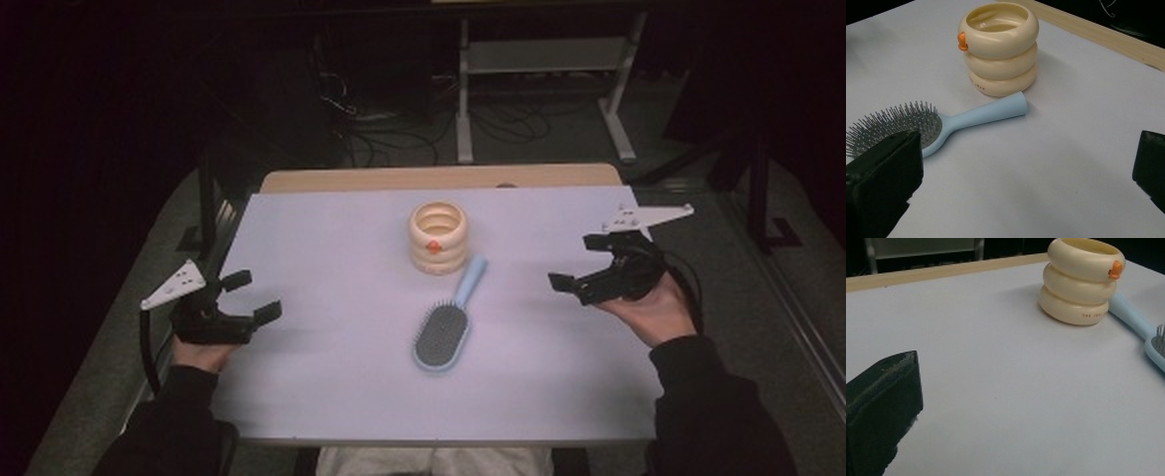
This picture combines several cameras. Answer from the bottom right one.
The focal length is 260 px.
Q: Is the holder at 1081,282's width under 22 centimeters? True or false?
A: True.
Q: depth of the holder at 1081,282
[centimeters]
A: ~31.8 centimeters.
